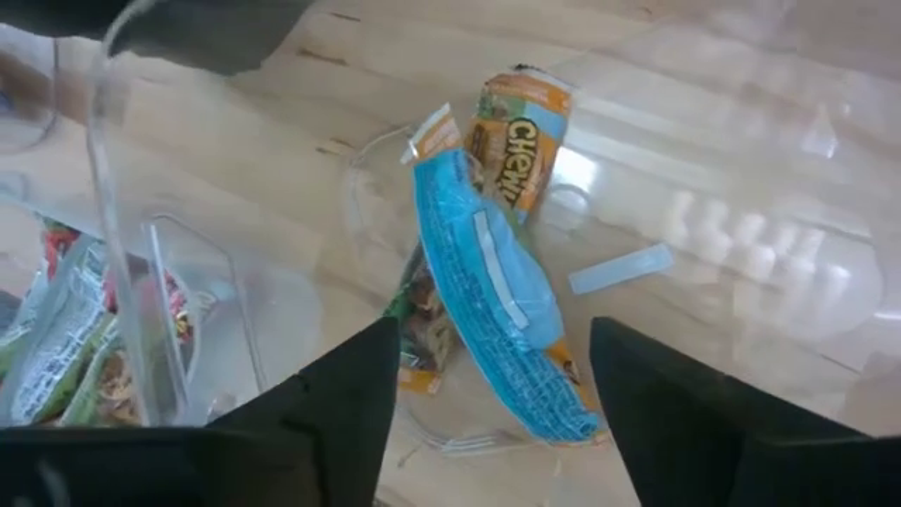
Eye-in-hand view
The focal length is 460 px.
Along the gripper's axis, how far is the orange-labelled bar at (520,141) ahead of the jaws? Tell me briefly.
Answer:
About 8 centimetres.
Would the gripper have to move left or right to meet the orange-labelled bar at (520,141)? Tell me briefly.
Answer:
From what I can see, right.
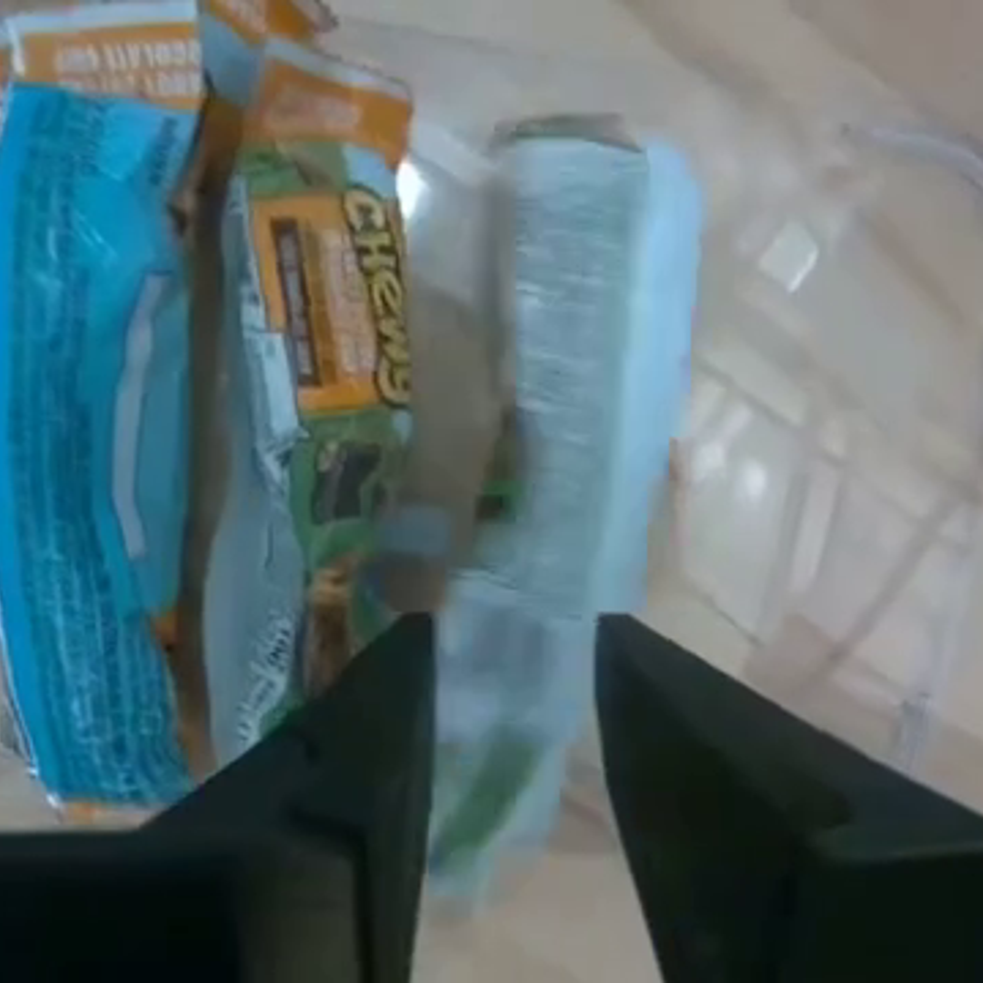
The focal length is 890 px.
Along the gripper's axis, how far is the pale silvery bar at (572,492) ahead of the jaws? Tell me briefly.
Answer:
About 4 centimetres.
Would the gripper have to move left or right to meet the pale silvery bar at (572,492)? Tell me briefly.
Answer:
From what I can see, right.
